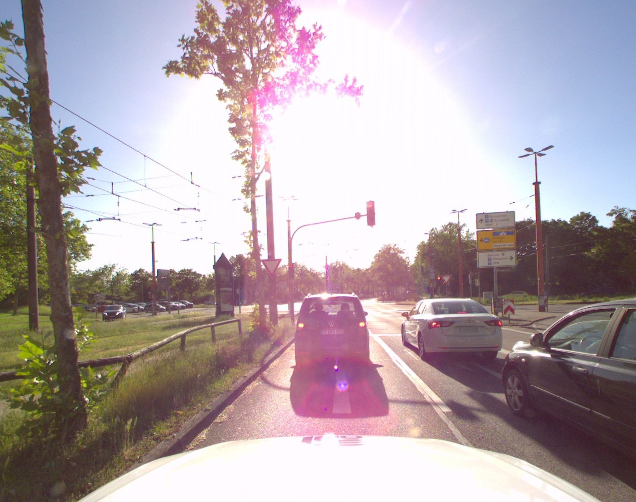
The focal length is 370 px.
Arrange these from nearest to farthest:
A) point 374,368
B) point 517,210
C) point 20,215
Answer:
point 374,368 < point 517,210 < point 20,215

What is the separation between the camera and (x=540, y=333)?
4.06 meters

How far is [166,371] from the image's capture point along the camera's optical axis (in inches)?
228

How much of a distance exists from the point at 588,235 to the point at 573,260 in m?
5.78

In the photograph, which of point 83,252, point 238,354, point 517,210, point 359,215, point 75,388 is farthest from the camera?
point 83,252

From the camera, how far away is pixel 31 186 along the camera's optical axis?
12.8 ft

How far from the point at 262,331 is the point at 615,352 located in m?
10.3

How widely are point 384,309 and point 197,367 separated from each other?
3623cm

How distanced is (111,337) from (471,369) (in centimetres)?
1496

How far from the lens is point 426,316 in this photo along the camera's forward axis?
339 inches

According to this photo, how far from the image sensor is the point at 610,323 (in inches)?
125

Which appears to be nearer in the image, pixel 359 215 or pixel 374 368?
pixel 374 368

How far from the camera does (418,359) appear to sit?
8.60 m

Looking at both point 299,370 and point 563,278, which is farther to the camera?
point 563,278

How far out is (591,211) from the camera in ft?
216

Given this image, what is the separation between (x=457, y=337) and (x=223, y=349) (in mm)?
5401

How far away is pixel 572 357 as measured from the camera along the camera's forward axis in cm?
357

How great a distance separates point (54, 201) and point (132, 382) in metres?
2.39

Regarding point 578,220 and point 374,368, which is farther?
point 578,220

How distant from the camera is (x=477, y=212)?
2247 cm

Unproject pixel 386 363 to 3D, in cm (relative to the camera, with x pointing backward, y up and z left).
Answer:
(-804, -251, -155)

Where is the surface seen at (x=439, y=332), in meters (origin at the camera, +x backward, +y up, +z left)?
(-8.02, -1.79, -2.71)

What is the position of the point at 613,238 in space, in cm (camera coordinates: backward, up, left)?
(-6157, 188, -4957)
